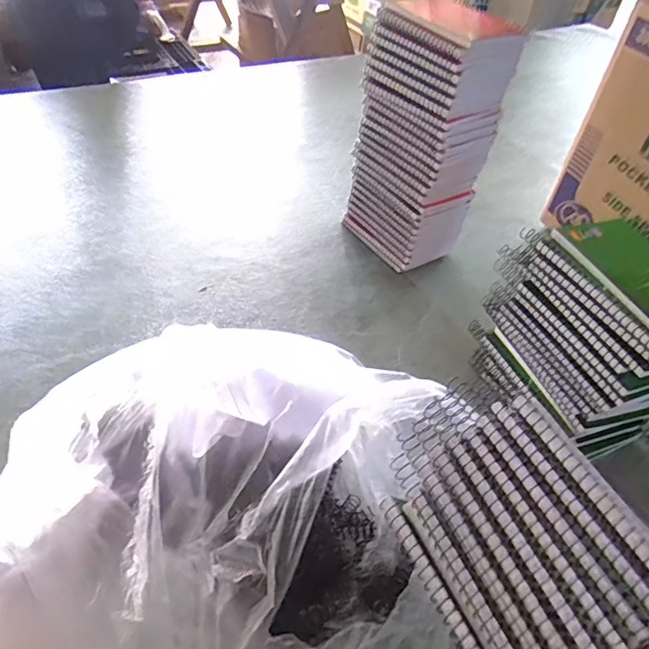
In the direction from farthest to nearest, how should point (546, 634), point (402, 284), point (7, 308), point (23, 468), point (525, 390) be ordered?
point (402, 284)
point (7, 308)
point (525, 390)
point (23, 468)
point (546, 634)

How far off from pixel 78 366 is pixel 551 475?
0.448m

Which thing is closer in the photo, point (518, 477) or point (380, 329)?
point (518, 477)

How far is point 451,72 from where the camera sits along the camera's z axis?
477mm

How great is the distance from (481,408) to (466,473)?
43 millimetres

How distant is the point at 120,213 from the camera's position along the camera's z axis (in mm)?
713

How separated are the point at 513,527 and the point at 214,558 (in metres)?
0.181

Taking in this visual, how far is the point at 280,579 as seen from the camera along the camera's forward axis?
0.974ft

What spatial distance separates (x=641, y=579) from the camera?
0.246m

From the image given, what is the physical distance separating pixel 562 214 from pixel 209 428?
599mm

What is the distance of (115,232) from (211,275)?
0.518 feet

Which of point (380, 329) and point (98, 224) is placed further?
point (98, 224)

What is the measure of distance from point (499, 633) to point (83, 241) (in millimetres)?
614

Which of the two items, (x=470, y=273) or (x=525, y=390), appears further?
(x=470, y=273)

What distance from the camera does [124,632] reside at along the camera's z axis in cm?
30.6

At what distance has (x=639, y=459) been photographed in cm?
50.8

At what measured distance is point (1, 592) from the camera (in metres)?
0.323

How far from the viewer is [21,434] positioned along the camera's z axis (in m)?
0.398

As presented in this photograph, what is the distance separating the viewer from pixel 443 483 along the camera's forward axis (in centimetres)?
30.4

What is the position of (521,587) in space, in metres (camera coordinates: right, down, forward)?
(0.103, 0.136, 0.269)

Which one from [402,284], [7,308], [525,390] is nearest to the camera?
[525,390]

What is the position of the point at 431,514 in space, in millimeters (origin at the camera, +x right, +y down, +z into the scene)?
(62, 110, 300)

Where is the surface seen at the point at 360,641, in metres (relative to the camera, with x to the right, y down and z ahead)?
(0.025, 0.215, 0.351)
